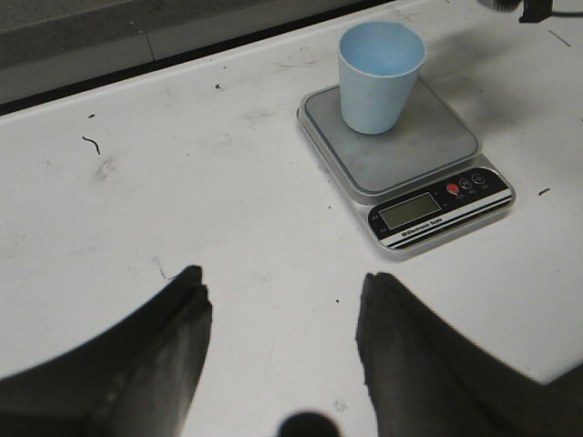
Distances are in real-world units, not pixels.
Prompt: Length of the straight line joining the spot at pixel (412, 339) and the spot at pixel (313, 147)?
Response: About 399 mm

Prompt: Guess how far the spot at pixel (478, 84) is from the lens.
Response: About 538 mm

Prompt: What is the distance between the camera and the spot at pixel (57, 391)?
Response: About 62 mm

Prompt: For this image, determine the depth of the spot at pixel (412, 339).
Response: About 91 mm

